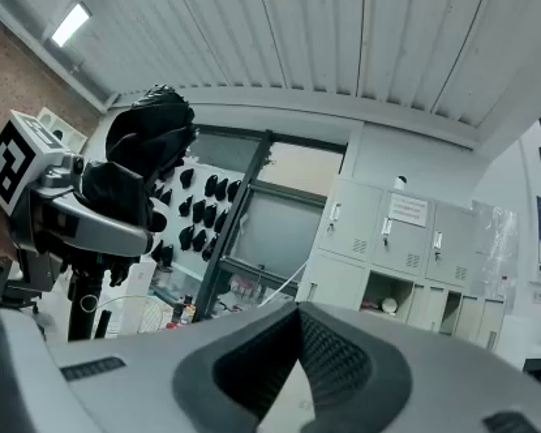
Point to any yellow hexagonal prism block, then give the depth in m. yellow hexagonal prism block not found
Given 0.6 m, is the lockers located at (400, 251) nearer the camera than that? no
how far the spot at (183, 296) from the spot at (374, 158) 2.23 m
